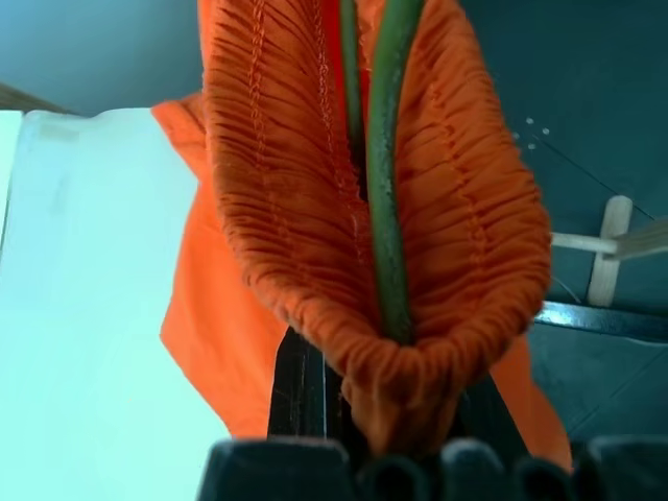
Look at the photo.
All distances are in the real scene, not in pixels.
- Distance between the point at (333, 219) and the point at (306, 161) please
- 0.017 meters.
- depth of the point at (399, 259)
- 0.074 meters.
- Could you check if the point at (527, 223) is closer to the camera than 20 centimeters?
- Yes.
